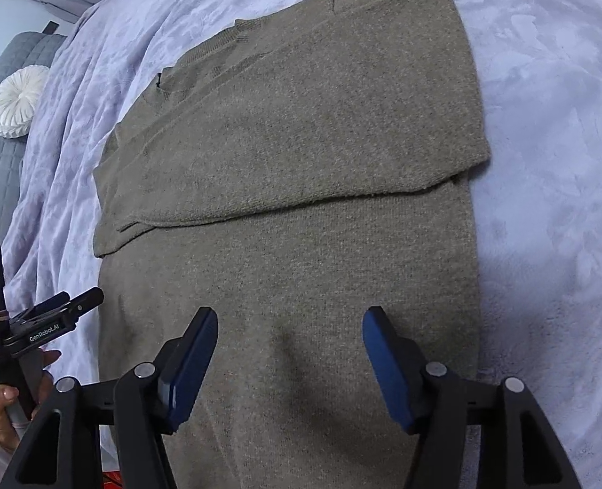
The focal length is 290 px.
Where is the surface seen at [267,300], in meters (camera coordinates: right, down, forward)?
(-0.021, 0.035, 0.179)

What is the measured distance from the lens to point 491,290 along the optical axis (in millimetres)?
116

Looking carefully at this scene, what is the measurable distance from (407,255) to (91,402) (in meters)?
0.146

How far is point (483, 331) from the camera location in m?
0.114

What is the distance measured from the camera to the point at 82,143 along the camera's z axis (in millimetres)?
477

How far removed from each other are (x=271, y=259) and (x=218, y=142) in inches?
4.65

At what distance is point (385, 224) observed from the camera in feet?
0.486

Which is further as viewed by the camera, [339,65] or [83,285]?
[83,285]

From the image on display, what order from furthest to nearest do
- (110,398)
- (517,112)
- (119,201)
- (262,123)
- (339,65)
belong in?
(119,201) → (262,123) → (339,65) → (517,112) → (110,398)

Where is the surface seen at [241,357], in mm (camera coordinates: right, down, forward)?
(-40, 77, 183)

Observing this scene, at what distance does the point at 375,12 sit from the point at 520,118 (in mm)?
129

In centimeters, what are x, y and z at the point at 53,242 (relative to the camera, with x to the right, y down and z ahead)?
(-53.1, -0.2, 45.4)

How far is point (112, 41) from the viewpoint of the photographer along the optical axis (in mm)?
544

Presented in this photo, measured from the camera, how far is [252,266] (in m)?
0.189

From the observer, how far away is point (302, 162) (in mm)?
180

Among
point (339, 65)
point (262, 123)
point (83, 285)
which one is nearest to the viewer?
point (339, 65)

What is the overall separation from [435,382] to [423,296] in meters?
0.068

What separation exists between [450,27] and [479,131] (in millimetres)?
88

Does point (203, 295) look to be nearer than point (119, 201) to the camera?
Yes

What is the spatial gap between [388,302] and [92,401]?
0.133 meters

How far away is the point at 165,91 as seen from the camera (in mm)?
285

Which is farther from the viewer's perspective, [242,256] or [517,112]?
[242,256]

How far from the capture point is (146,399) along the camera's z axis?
6.4 centimetres
